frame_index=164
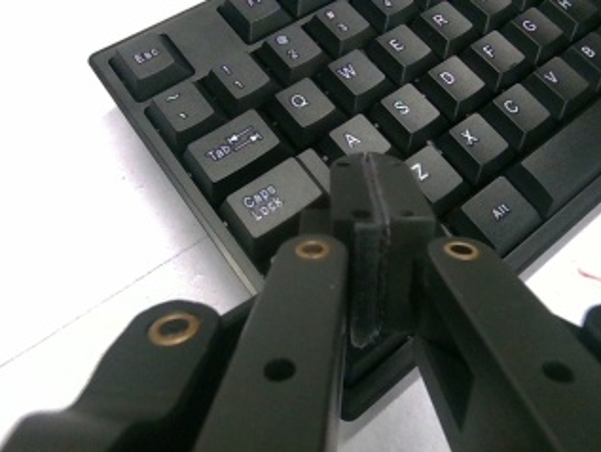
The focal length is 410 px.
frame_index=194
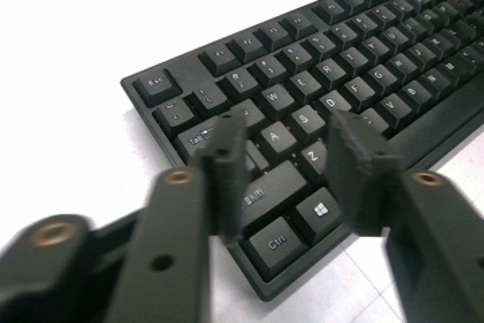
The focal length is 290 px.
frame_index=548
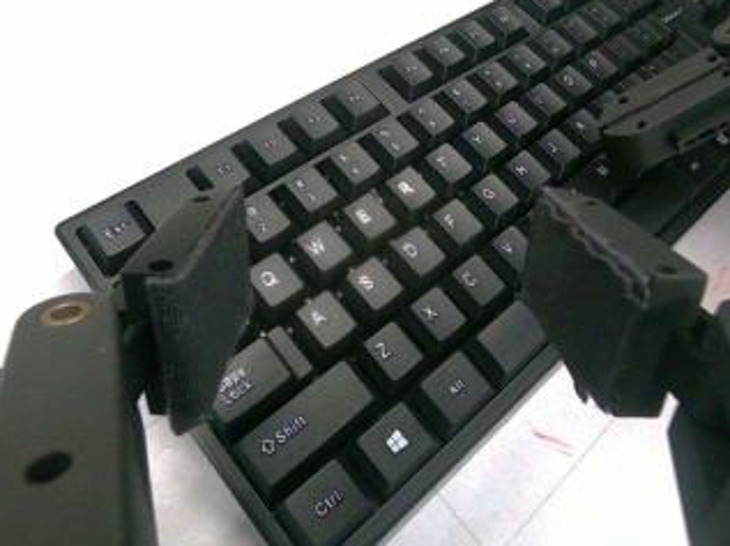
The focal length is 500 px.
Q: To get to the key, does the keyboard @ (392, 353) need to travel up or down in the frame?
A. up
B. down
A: B.
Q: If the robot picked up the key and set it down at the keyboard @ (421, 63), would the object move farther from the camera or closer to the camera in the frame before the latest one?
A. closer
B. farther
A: B.
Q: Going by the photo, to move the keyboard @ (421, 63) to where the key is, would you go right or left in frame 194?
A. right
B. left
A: B.
